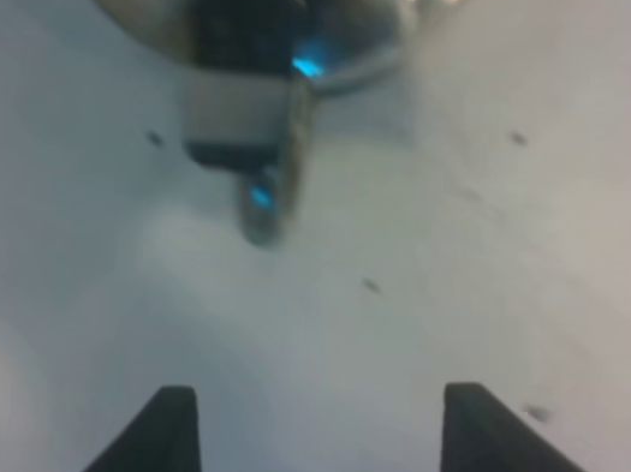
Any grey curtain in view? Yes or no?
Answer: No
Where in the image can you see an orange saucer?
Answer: No orange saucer in view
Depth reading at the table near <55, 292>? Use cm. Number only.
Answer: 25.5
